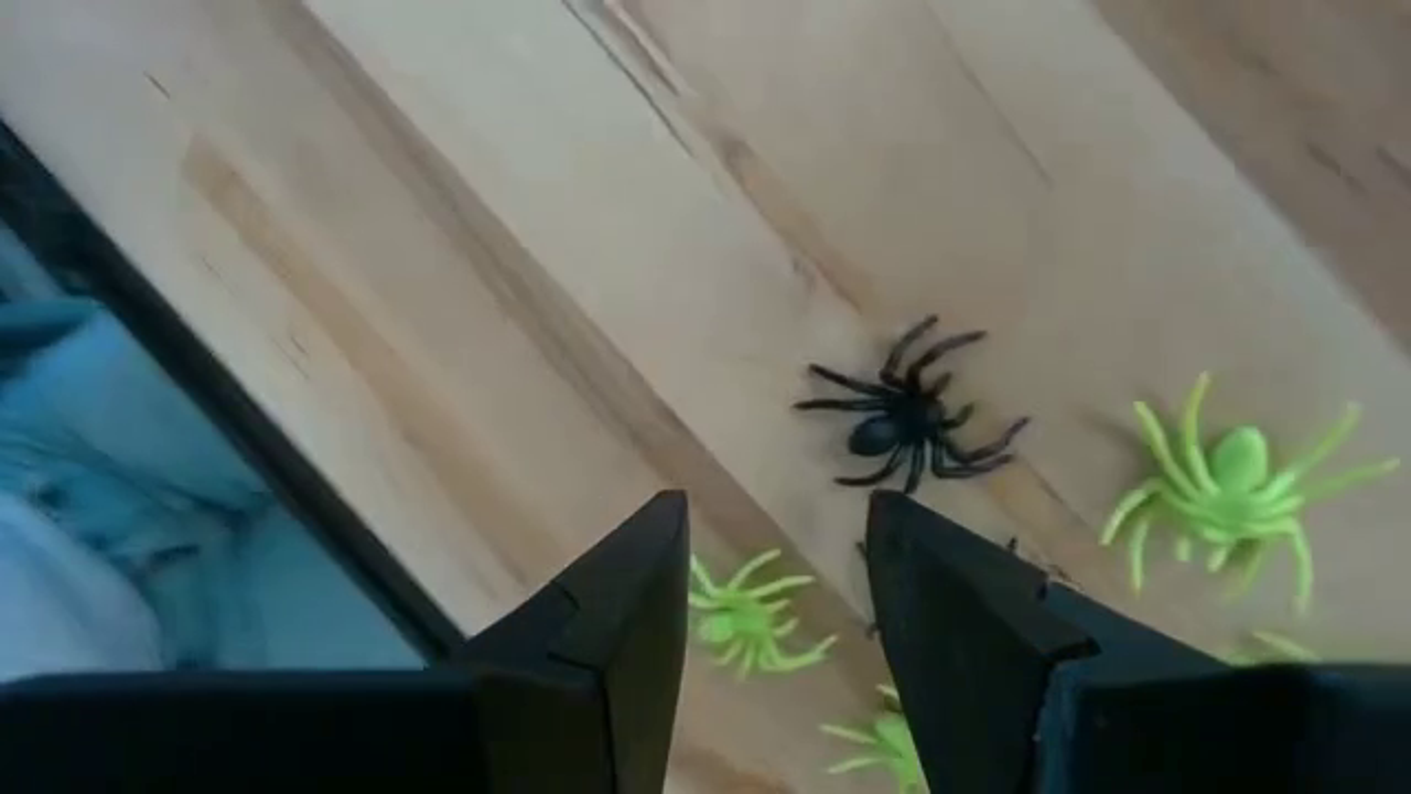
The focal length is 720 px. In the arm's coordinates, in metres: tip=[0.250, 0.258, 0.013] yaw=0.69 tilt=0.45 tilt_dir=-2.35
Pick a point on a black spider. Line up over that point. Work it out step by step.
Black spider: pixel (909, 420)
Going straight down, the gripper lands at: (828, 462)
Error right in the picture ≈ 0.013 m
Error up in the picture ≈ 0.011 m
Picture right, in the arm's axes = (cos(yaw), sin(yaw)) = (cos(0.69), sin(0.69)) = (0.771, 0.637)
Picture up, in the arm's axes = (-sin(yaw), cos(yaw)) = (-0.637, 0.771)
Move = error right × picture right + error up × picture up = 0.013 × (0.771, 0.637) + 0.011 × (-0.637, 0.771) = (0.003, 0.017) m
Goal = tip + move = (0.250, 0.258) + (0.003, 0.017) = (0.253, 0.275) m
Distance to move = √(0.003² + 0.017²) = 0.017 m
Already lined up (within 0.02 m)? 0.017 < 0.02, so yes
